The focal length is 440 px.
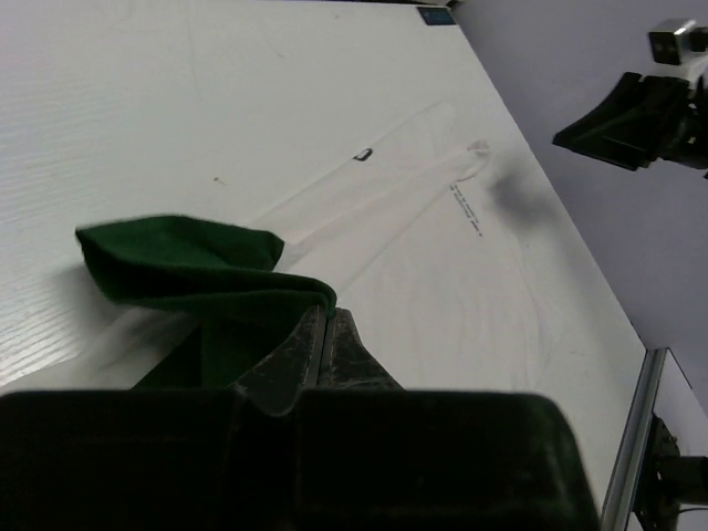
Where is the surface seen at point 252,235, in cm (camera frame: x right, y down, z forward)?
(-6.6, -2.5, 31.1)

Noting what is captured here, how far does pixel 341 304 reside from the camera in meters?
0.374

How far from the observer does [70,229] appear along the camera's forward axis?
10.52 inches

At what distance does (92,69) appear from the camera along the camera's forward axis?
0.311 meters

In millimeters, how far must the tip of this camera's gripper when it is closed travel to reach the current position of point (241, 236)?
171

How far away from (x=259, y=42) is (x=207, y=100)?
4.23 inches

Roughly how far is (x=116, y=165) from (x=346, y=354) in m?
0.270

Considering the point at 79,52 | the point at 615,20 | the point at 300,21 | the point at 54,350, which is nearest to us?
the point at 54,350

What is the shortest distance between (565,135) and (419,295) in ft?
0.904

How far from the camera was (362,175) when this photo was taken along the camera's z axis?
442 mm

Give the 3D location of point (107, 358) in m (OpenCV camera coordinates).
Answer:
(-0.140, 0.053, 0.254)

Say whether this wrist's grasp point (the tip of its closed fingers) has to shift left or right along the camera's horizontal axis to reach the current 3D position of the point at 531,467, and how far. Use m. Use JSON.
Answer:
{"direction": "right", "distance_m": 0.019}

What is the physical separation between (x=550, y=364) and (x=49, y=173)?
55.8 centimetres

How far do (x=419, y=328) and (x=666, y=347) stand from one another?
0.671 meters

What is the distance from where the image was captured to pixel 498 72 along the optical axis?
79.8 centimetres

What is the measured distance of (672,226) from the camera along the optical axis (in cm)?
72.7

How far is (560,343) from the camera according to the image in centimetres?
58.4

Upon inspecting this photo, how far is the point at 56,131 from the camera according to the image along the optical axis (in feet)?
0.924

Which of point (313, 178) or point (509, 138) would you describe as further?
point (509, 138)

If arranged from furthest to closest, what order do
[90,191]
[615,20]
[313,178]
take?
[615,20] > [313,178] > [90,191]

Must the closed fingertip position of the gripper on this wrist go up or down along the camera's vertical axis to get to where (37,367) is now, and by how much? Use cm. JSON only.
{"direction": "down", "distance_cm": 3.7}

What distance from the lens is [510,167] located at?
669 millimetres

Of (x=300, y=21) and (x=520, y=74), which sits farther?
(x=520, y=74)

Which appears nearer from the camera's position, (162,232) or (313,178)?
(162,232)

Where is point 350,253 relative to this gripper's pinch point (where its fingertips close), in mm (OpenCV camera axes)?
(9, -31, 249)

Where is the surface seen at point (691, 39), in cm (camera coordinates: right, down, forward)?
(37.3, -24.8, 46.4)

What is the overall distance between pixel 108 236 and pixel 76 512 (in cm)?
24.1
